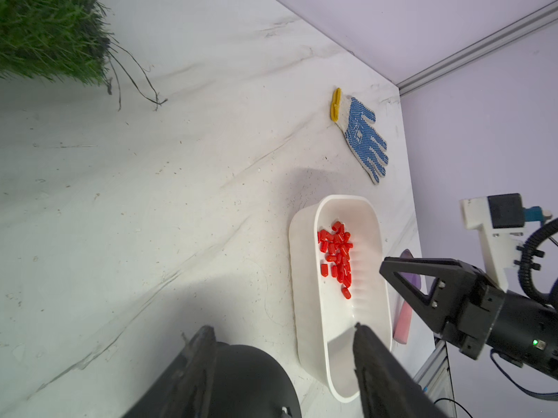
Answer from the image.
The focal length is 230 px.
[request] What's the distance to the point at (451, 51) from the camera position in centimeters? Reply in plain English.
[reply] The depth is 59.3 cm.
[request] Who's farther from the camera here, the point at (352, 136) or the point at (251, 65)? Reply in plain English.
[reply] The point at (352, 136) is more distant.
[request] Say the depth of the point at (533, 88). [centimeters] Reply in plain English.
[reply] The depth is 51.1 cm.
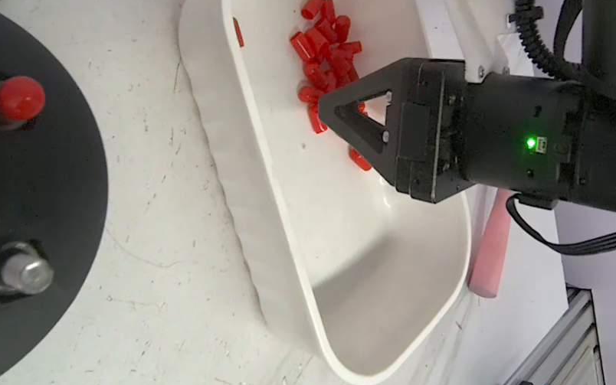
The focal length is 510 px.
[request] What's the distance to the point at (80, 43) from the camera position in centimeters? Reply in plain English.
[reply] The depth is 25.5 cm.
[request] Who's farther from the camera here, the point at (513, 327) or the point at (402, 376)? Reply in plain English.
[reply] The point at (513, 327) is more distant.
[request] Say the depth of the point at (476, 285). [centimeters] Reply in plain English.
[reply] The depth is 49.0 cm.
